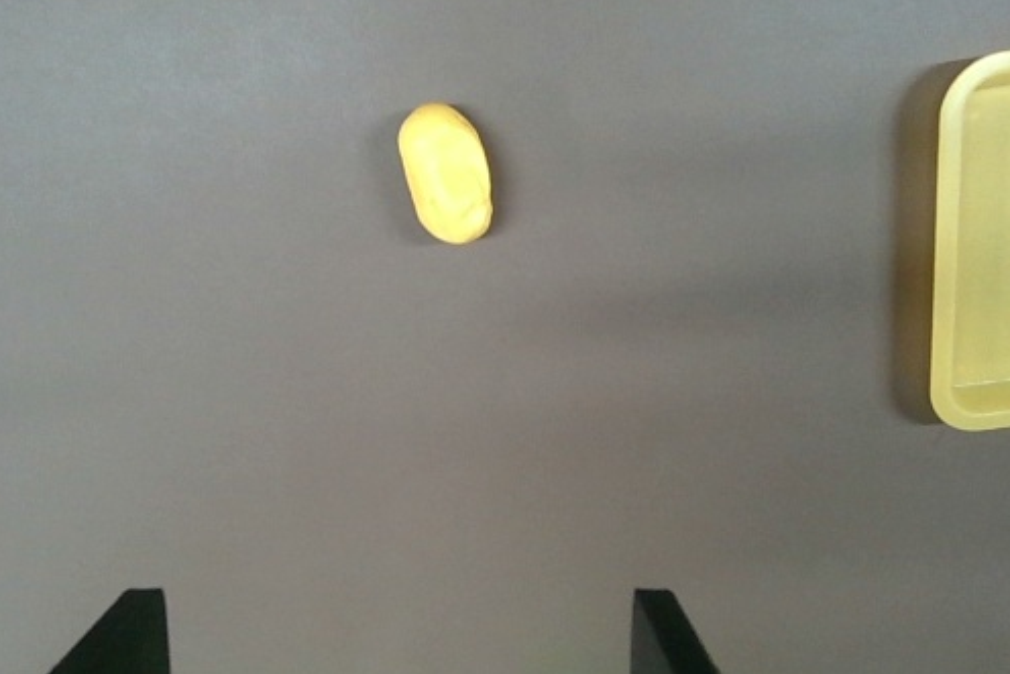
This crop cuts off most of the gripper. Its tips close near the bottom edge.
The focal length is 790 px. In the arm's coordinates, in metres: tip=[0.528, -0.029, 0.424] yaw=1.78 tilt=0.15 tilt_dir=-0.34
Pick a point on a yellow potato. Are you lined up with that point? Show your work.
Yellow potato: pixel (446, 167)
Spot straight below the gripper: (480, 306)
Offset right in the image ≈ -0.019 m
Offset up in the image ≈ 0.098 m
Image right, in the arm's axes = (cos(yaw), sin(yaw)) = (cos(1.78), sin(1.78)) = (-0.208, 0.978)
Image up, in the arm's axes = (-sin(yaw), cos(yaw)) = (-0.978, -0.208)
Move = offset right * image right + offset up * image up = -0.019 * (-0.208, 0.978) + 0.098 * (-0.978, -0.208) = (-0.092, -0.039) m
Goal = tip + move = (0.528, -0.029) + (-0.092, -0.039) = (0.436, -0.068) m
Length of the move = sqrt((-0.092)^2 + (-0.039)^2) = 0.100 m
Lined up (within 0.02 m)? 0.100 >= 0.02, so no
